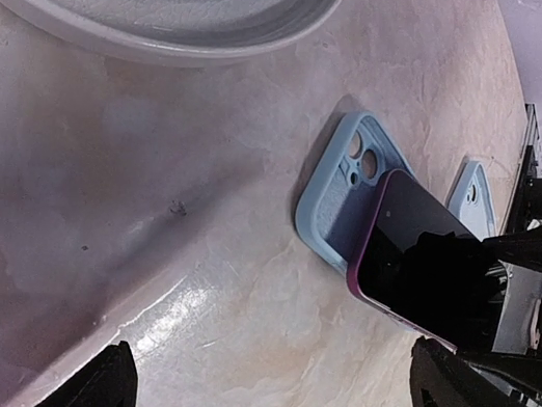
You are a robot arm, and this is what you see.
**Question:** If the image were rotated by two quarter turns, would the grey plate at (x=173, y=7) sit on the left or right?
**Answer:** right

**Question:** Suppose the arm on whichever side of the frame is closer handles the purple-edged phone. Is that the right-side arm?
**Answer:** yes

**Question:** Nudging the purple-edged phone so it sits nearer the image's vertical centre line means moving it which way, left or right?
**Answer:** left

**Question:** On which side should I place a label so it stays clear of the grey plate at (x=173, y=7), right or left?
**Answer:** right

